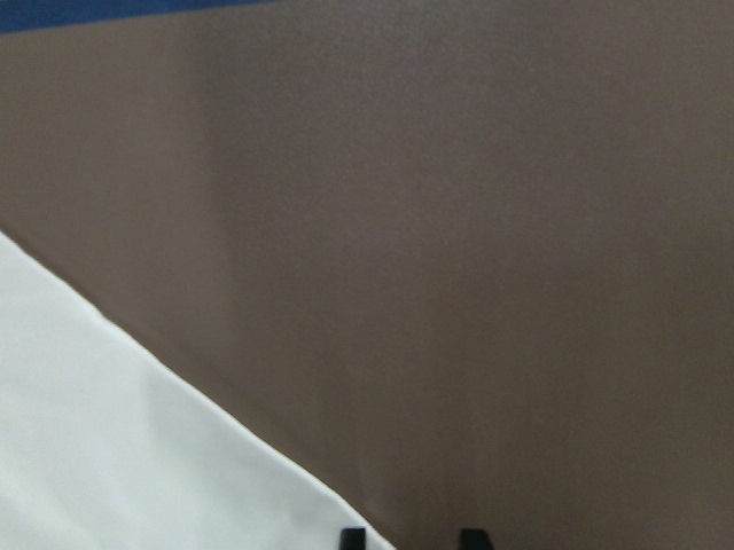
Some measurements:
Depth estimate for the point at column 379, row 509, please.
Around 6.3 inches
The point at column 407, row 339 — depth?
Around 6.2 inches
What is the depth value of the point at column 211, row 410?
Around 6.3 inches
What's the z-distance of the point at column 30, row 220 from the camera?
Around 6.5 inches
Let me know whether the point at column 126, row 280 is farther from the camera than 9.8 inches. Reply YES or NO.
NO
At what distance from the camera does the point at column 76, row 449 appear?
Around 6.5 inches
